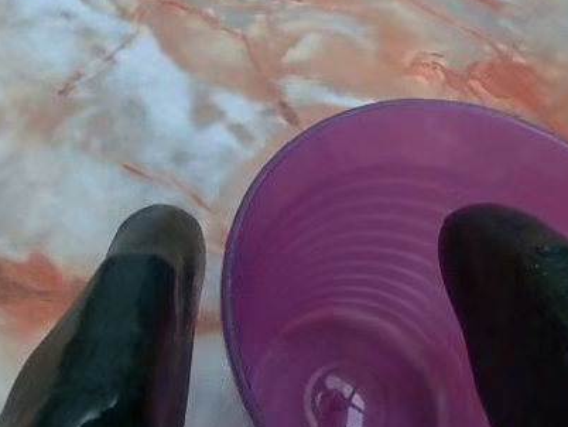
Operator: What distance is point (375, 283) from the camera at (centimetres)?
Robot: The depth is 15 centimetres.
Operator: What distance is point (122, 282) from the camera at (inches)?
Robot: Point (122, 282) sits about 3 inches away.
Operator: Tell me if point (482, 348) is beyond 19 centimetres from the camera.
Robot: no
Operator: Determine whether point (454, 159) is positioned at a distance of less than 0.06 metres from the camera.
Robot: no
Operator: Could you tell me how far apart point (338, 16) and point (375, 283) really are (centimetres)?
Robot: That's roughly 14 centimetres.
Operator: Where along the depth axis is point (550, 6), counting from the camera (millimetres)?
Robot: 271 millimetres.
